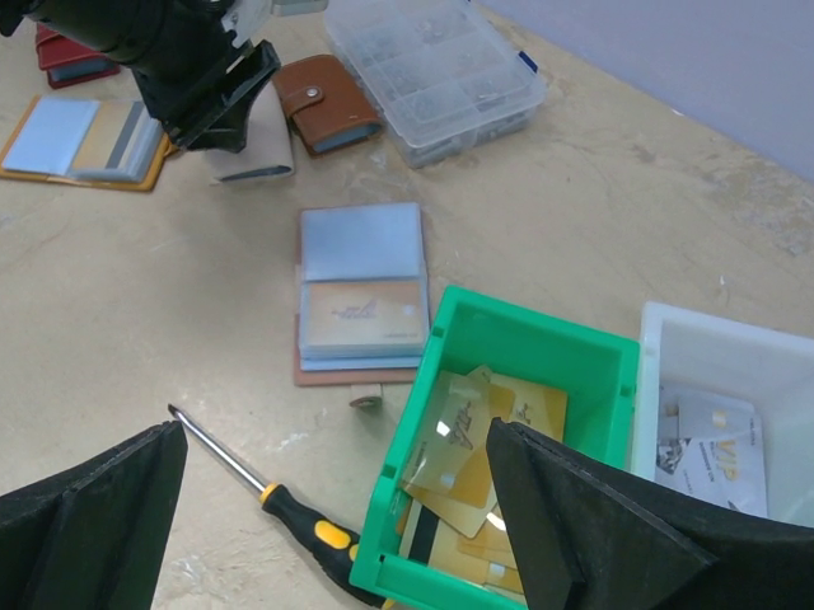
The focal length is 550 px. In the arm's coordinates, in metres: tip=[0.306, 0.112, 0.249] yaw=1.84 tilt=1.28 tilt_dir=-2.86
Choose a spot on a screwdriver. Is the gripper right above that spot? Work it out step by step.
Screwdriver: at (328, 540)
Going straight down, the gripper lands at: (356, 516)
Offset right in the picture ≈ -0.016 m
Offset up in the picture ≈ -0.016 m
Picture right, in the arm's axes = (cos(yaw), sin(yaw)) = (cos(1.84), sin(1.84)) = (-0.266, 0.964)
Picture up, in the arm's axes = (-sin(yaw), cos(yaw)) = (-0.964, -0.266)
Move = offset right × picture right + offset up × picture up = -0.016 × (-0.266, 0.964) + (-0.016) × (-0.964, -0.266) = (0.020, -0.011) m
Target = tip + move = (0.306, 0.112) + (0.020, -0.011) = (0.326, 0.101) m
Distance to move = √(0.020² + (-0.011)²) = 0.023 m
Lined up (within 0.02 m)? 0.023 ≥ 0.02, so no
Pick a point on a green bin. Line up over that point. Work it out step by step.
Green bin: at (538, 348)
Going straight down, the gripper lands at: (356, 516)
Offset right in the picture ≈ 0.119 m
Offset up in the picture ≈ 0.095 m
Picture right, in the arm's axes = (cos(yaw), sin(yaw)) = (cos(1.84), sin(1.84)) = (-0.266, 0.964)
Picture up, in the arm's axes = (-sin(yaw), cos(yaw)) = (-0.964, -0.266)
Move = offset right × picture right + offset up × picture up = 0.119 × (-0.266, 0.964) + 0.095 × (-0.964, -0.266) = (-0.123, 0.089) m
Target = tip + move = (0.306, 0.112) + (-0.123, 0.089) = (0.183, 0.201) m
Distance to move = √((-0.123)² + 0.089²) = 0.152 m
Lined up already (within 0.02 m)? 0.152 ≥ 0.02, so no
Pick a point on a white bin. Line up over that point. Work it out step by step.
White bin: at (793, 374)
Going straight down, the gripper lands at: (356, 516)
Offset right in the picture ≈ 0.271 m
Offset up in the picture ≈ 0.075 m
Picture right, in the arm's axes = (cos(yaw), sin(yaw)) = (cos(1.84), sin(1.84)) = (-0.266, 0.964)
Picture up, in the arm's axes = (-sin(yaw), cos(yaw)) = (-0.964, -0.266)
Move = offset right × picture right + offset up × picture up = 0.271 × (-0.266, 0.964) + 0.075 × (-0.964, -0.266) = (-0.144, 0.241) m
Target = tip + move = (0.306, 0.112) + (-0.144, 0.241) = (0.162, 0.353) m
Distance to move = √((-0.144)² + 0.241²) = 0.281 m
Lined up already (within 0.02 m)? 0.281 ≥ 0.02, so no
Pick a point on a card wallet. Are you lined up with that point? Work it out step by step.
Card wallet: at (328, 111)
Going straight down, the gripper lands at: (356, 516)
Offset right in the picture ≈ -0.022 m
Offset up in the picture ≈ 0.345 m
Picture right, in the arm's axes = (cos(yaw), sin(yaw)) = (cos(1.84), sin(1.84)) = (-0.266, 0.964)
Picture up, in the arm's axes = (-sin(yaw), cos(yaw)) = (-0.964, -0.266)
Move = offset right × picture right + offset up × picture up = -0.022 × (-0.266, 0.964) + 0.345 × (-0.964, -0.266) = (-0.327, -0.113) m
Target = tip + move = (0.306, 0.112) + (-0.327, -0.113) = (-0.021, -0.001) m
Distance to move = √((-0.327)² + (-0.113)²) = 0.346 m
Lined up (within 0.02 m)? 0.346 ≥ 0.02, so no
